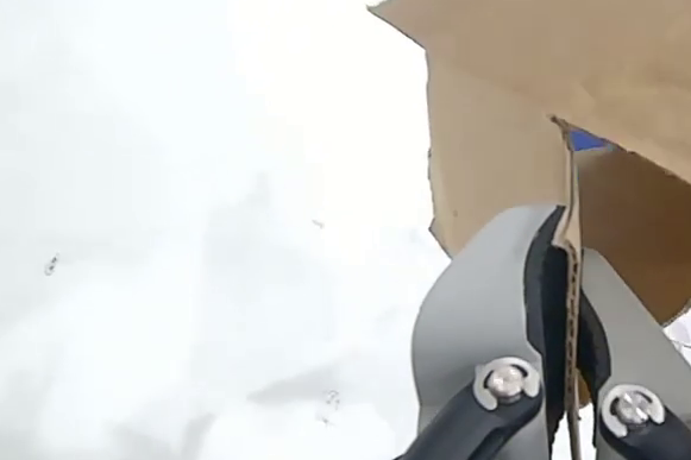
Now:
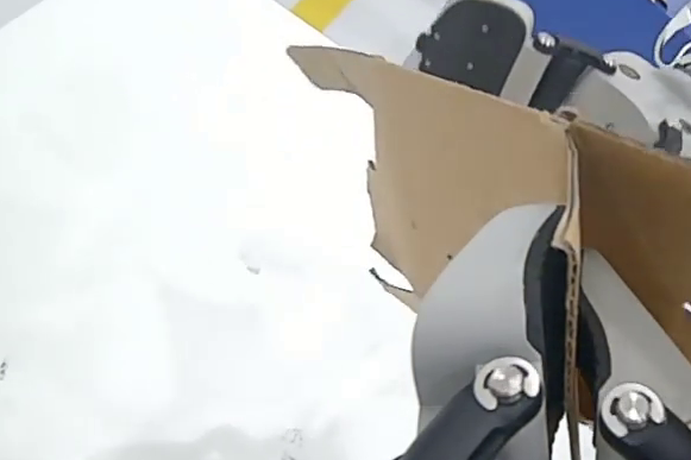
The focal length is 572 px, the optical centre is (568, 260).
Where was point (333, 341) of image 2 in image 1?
[383, 313]
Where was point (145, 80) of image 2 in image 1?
[245, 28]
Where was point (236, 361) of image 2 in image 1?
[284, 312]
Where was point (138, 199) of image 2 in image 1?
[219, 134]
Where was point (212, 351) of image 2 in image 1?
[263, 296]
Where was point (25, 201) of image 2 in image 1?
[109, 112]
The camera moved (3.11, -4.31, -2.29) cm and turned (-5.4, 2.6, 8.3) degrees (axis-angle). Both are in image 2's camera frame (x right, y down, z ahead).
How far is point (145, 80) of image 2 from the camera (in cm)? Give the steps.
In image 1: (245, 28)
Lens distortion: too large to triangulate
Estimated depth: about 43.8 cm
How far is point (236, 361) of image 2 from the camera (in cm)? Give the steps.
In image 1: (284, 312)
Lens distortion: too large to triangulate
Estimated depth: about 38.6 cm
